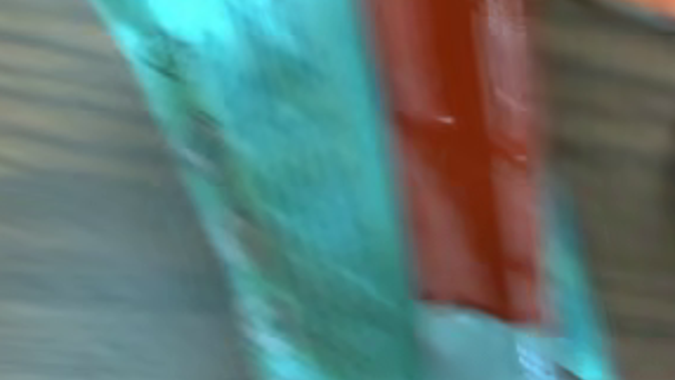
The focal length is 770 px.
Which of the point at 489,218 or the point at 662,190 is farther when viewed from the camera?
the point at 662,190

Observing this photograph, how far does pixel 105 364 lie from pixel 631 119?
0.137m

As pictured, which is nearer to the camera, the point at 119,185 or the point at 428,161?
the point at 428,161

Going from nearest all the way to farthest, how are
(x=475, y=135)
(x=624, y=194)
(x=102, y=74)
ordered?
(x=475, y=135) → (x=102, y=74) → (x=624, y=194)

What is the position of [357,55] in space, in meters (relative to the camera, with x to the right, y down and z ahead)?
(0.003, -0.024, 0.137)

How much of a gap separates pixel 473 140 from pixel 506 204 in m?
0.013

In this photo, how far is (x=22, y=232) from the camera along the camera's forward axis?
17.5 centimetres

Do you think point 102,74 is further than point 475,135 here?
Yes

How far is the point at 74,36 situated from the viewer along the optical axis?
0.158 meters

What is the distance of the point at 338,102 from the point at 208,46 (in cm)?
2.6

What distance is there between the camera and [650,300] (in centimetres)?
19.5

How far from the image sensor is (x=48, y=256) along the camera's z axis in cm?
17.8

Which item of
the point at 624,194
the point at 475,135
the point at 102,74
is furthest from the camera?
the point at 624,194

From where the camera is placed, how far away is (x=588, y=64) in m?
0.170

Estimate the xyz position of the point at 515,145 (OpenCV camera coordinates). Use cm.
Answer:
(3.0, -0.8, 13.9)

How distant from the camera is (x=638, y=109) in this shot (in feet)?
0.576

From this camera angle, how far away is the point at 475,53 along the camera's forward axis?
0.438 feet

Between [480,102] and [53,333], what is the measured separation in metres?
0.120

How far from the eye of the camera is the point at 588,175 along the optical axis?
0.181 meters

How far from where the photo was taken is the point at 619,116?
0.176 metres

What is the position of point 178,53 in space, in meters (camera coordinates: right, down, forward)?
(-0.029, -0.025, 0.137)

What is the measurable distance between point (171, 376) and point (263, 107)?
0.087 meters
